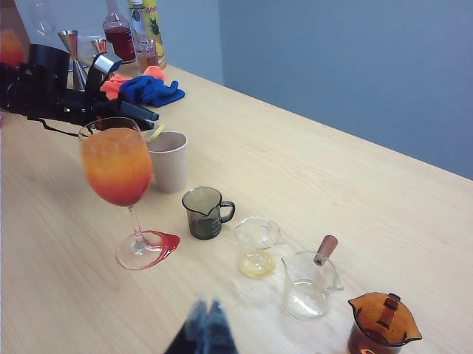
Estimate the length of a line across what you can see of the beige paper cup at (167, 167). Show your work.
True size: about 11.0 cm
Opposite edges: (167, 131), (167, 192)
Size in pixels = 192 - 131 = 61 px
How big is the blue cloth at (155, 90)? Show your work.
True size: about 16.8 cm
Opposite edges: (120, 85), (183, 95)
Size in pixels = sqrt((183 - 120)^2 + (95 - 85)^2) = 64 px
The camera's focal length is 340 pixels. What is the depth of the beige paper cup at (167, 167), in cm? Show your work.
Depth = focal length * true size / size in pixels = 340 * 11.0 / 61 = 61.3 cm
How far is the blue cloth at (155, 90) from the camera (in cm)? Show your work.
Depth = focal length * true size / size in pixels = 340 * 16.8 / 64 = 89.2 cm
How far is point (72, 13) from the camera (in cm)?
135.2
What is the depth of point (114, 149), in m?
0.378
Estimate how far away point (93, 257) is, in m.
0.493
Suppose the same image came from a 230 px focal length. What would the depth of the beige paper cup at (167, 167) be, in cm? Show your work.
Depth = focal length * true size / size in pixels = 230 * 11.0 / 61 = 41.5 cm
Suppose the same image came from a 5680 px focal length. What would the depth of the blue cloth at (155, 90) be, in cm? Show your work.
Depth = focal length * true size / size in pixels = 5680 * 16.8 / 64 = 1491.0 cm
